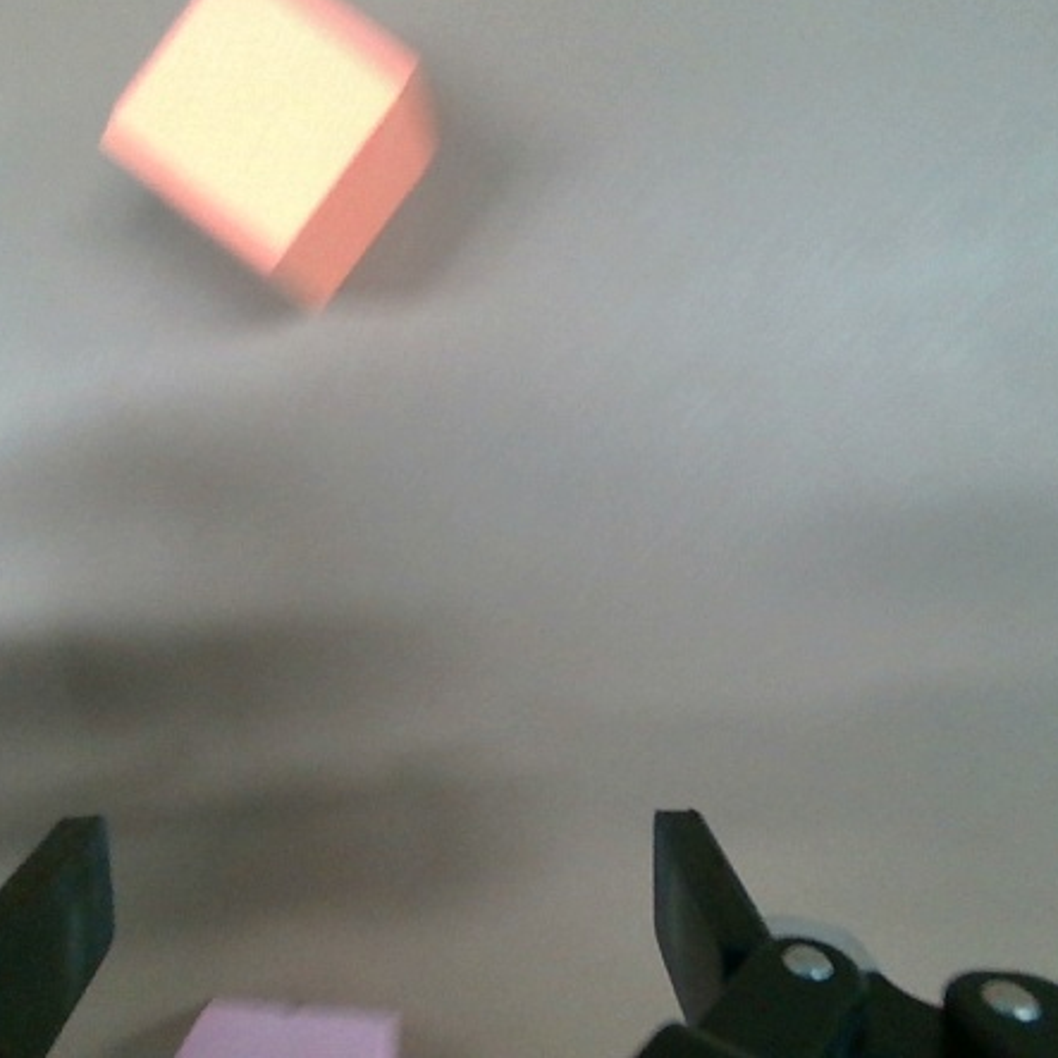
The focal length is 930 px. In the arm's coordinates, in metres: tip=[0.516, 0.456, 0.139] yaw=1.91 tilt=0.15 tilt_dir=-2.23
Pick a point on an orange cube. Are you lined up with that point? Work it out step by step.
Orange cube: at (275, 115)
Going straight down, the gripper lands at: (443, 675)
Offset right in the image ≈ -0.035 m
Offset up in the image ≈ 0.154 m
Image right, in the arm's axes = (cos(yaw), sin(yaw)) = (cos(1.91), sin(1.91)) = (-0.333, 0.943)
Image up, in the arm's axes = (-sin(yaw), cos(yaw)) = (-0.943, -0.333)
Move = offset right * image right + offset up * image up = -0.035 * (-0.333, 0.943) + 0.154 * (-0.943, -0.333) = (-0.134, -0.084) m
Target = tip + move = (0.516, 0.456) + (-0.134, -0.084) = (0.382, 0.372) m
Length of the move = sqrt((-0.134)^2 + (-0.084)^2) = 0.158 m
Lined up (within 0.02 m)? 0.158 >= 0.02, so no
